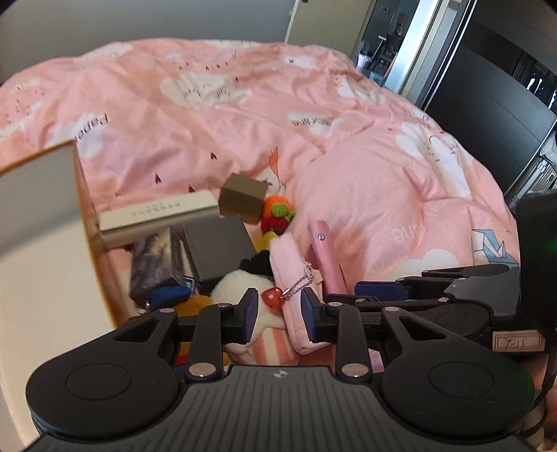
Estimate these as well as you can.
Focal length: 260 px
[INFO] range to the white plush toy seen at (231, 289): 0.23 meters
[INFO] measured depth of the brown cube box seen at (243, 202): 0.33 meters
[INFO] range to pixel (473, 101): 1.20 meters
[INFO] farther target (the long cream box seen at (156, 217), pixel (409, 48)): pixel (409, 48)
[INFO] distance from the long cream box seen at (156, 217) to the dark grey box seen at (219, 250): 0.09 meters
[INFO] depth order the pink duvet seen at (383, 195) vs pixel (250, 167) - farther: pixel (250, 167)
